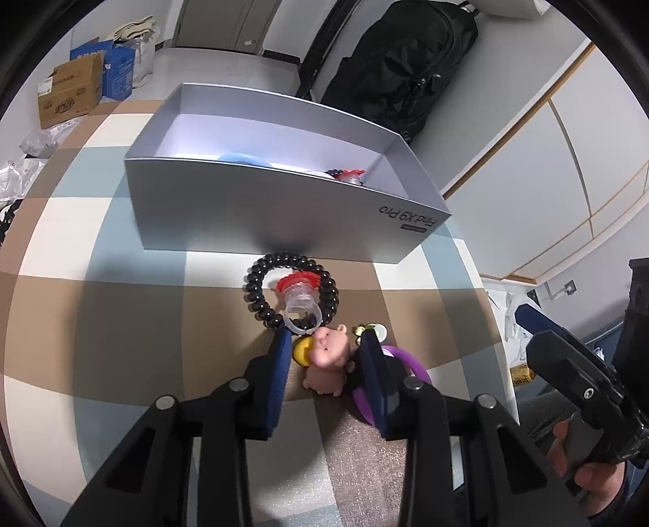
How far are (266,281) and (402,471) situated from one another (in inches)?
5.61

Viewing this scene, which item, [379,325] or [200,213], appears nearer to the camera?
[200,213]

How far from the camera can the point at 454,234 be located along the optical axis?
0.26m

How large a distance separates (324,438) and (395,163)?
207 millimetres

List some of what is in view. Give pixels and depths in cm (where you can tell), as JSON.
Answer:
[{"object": "pink pig charm", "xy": [327, 357], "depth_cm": 11.1}, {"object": "black backpack", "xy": [402, 61]}, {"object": "open grey box", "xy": [284, 219], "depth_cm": 12.3}, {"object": "red-capped clear charm", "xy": [298, 302]}, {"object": "black bead bracelet", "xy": [260, 302]}]

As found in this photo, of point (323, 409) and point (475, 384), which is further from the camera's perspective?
point (475, 384)

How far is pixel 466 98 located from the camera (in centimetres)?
32.5

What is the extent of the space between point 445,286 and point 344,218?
13.1cm

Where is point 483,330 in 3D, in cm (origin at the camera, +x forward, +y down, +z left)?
(20.4, 5.3, -15.5)

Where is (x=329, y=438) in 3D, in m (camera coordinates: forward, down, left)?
(0.109, 0.083, -0.003)

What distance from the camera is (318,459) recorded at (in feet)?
0.33

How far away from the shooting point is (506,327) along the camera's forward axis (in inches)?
39.75

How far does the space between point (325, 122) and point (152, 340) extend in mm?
186

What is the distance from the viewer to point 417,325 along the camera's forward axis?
0.17m

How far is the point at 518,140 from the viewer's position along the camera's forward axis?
0.949 feet

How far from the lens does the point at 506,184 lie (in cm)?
39.6

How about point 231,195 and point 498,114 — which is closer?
point 231,195

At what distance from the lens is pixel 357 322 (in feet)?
0.50
